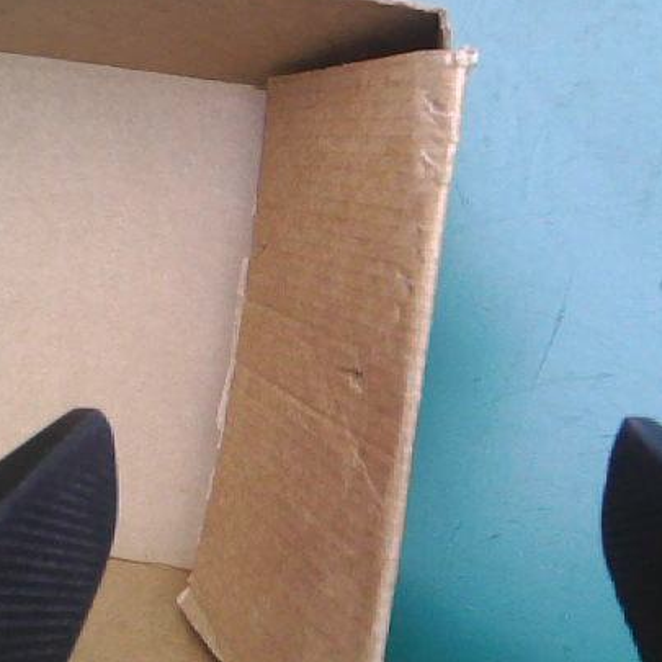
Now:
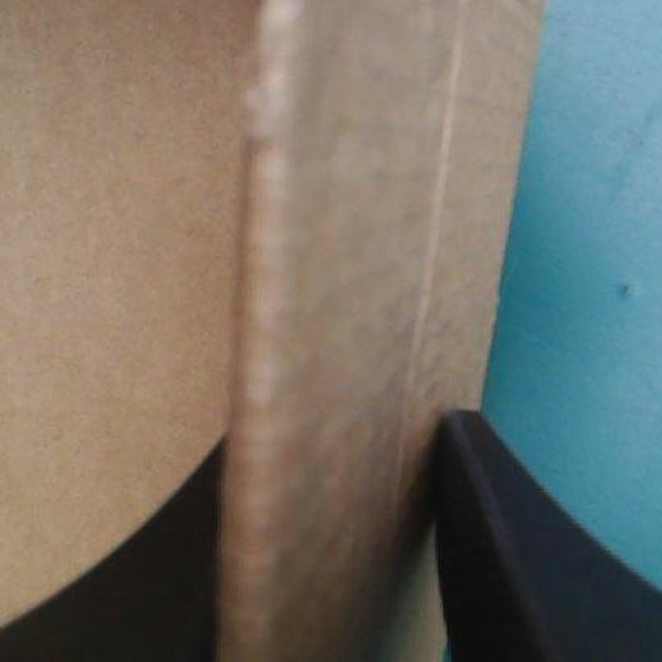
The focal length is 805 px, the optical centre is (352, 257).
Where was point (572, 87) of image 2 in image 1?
[604, 133]
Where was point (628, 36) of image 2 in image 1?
[641, 93]
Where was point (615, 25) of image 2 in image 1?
[630, 86]
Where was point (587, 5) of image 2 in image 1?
[608, 73]
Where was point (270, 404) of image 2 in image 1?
moved
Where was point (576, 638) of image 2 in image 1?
on the gripper
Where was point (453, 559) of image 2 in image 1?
on the gripper
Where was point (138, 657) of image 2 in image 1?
on the gripper
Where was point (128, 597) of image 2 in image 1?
on the gripper
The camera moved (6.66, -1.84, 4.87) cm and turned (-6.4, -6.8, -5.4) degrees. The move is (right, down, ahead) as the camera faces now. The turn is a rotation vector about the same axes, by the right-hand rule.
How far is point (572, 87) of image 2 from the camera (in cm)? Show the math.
In image 1: (604, 133)
Lens distortion: small
Without the rotation = (604, 133) rotated by (6.4, 6.8, 5.4) degrees = (737, 62)
Parallax in x = 737 - 572 = 165 px
Pixels from centre = 737 - 352 = 385 px
Depth = (focal length · move right - pixels from centre · move ahead) / parallax = (805 · 6.66 - 385 · 4.87) / 165 = (5361.3 - 1874.95) / 165 = 3486.35 / 165 = 21.1 cm
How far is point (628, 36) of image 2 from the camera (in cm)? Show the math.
In image 1: (641, 93)
Lens distortion: small
Without the rotation = (641, 93) rotated by (6.4, 6.8, 5.4) degrees = (785, 21)
Parallax in x = 785 - 628 = 157 px
Pixels from centre = 785 - 352 = 433 px
Depth = (focal length · move right - pixels from centre · move ahead) / parallax = (805 · 6.66 - 433 · 4.87) / 157 = (5361.3 - 2108.71) / 157 = 3252.59 / 157 = 20.7 cm
